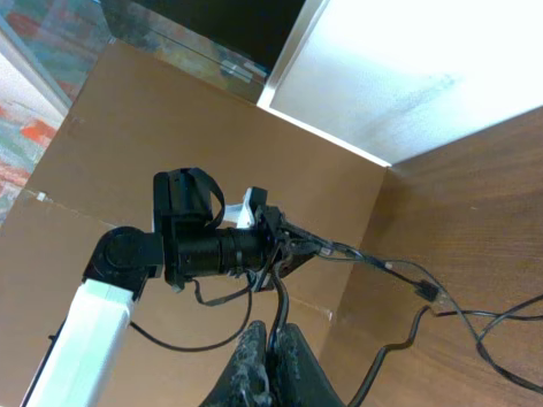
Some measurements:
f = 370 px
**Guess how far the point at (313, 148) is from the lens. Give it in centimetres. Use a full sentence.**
Looking through the camera, the point at (313, 148) is about 96.4 cm away.

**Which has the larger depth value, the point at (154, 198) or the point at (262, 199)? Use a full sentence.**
Between the point at (262, 199) and the point at (154, 198), the one that lies farther from the camera is the point at (262, 199).

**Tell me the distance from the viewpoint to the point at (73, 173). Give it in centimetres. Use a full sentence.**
The camera sees the point at (73, 173) at a depth of 80.2 cm.

